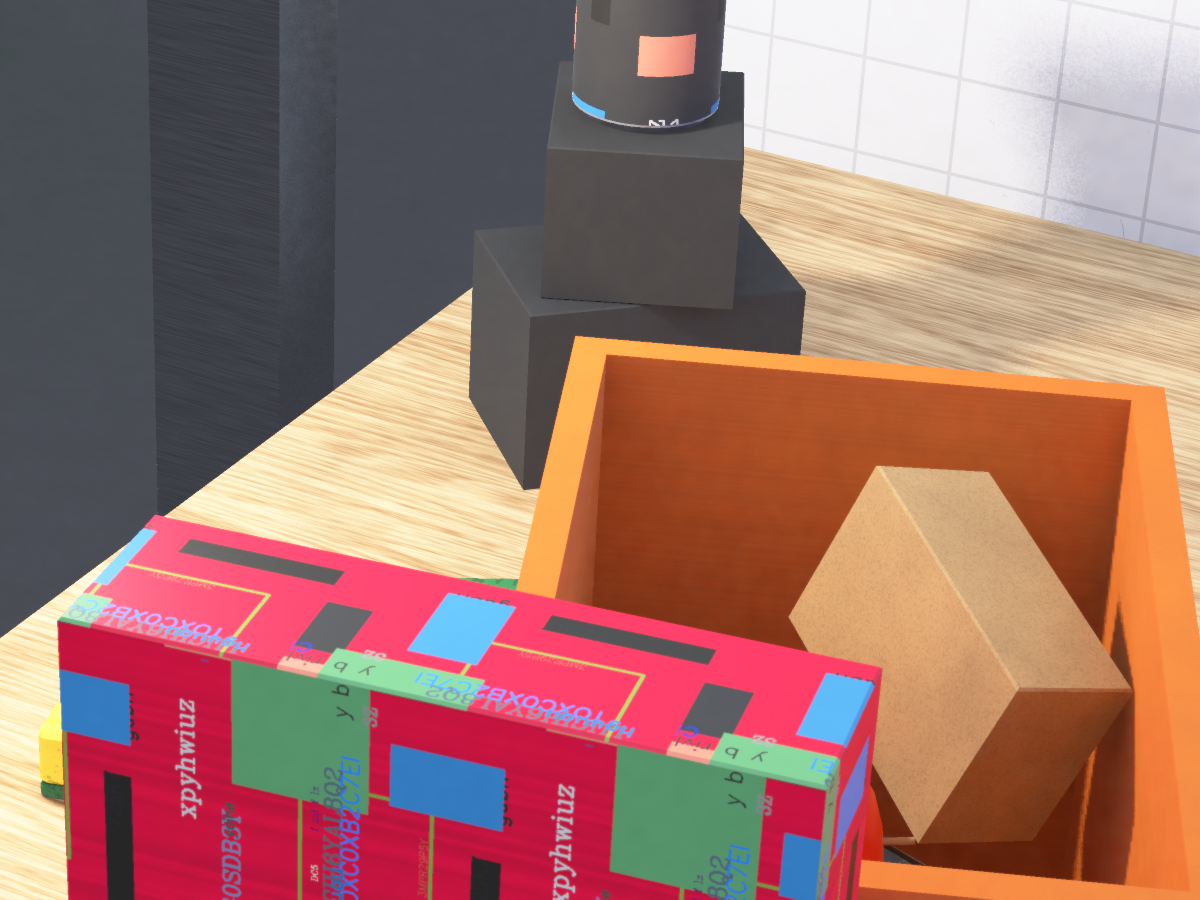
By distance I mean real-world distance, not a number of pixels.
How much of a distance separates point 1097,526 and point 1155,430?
55 mm

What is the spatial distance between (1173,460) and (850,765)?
0.332 m

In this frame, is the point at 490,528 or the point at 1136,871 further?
the point at 490,528

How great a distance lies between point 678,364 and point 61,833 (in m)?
0.309

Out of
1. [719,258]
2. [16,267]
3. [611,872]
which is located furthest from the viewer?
[16,267]

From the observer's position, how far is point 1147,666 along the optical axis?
93.1 centimetres

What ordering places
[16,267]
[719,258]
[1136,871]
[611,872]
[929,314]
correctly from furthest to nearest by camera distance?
[16,267] > [929,314] > [719,258] > [1136,871] > [611,872]

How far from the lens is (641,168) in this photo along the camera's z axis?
1.356 metres

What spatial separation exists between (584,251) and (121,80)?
2225 millimetres

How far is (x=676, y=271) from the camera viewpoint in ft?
4.525

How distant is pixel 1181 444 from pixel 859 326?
0.185 meters

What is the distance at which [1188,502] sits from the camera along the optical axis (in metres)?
1.437

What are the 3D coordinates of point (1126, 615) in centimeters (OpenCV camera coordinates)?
(16.9, 5.3, 99.9)

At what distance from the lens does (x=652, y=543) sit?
1084 millimetres

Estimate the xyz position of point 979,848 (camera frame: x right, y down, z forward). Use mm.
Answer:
(138, 145, 1131)

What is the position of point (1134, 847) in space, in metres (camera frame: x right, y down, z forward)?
(0.159, 0.118, 0.923)

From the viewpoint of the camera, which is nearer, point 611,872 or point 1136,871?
point 611,872

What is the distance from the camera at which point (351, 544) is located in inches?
53.78

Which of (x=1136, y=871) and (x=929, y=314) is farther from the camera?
(x=929, y=314)

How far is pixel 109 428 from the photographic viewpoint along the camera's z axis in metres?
2.787

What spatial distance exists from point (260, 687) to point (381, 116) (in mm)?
2778

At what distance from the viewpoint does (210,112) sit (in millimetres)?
2282

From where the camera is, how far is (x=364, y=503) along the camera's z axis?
139.9cm
